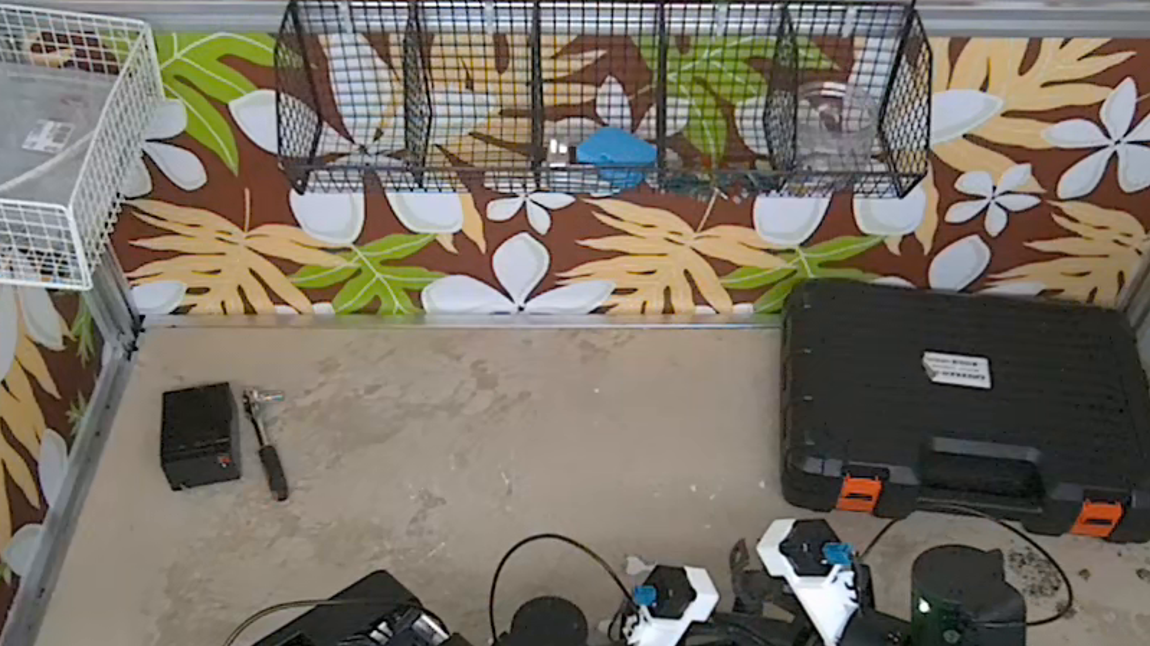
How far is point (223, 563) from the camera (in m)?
1.034
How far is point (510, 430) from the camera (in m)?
1.140
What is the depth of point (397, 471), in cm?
110.8
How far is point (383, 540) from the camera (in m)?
1.046
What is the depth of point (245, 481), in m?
1.083
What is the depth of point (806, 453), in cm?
102.1
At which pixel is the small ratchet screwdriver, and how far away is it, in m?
(255, 402), 1.135 m
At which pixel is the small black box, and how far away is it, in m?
(199, 438), 1.077 m
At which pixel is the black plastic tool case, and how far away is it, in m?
(954, 394), 1.076 m
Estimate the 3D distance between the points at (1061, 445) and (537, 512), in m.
0.518
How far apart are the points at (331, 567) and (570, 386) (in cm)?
33.2
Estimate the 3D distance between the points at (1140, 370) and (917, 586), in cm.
60.1
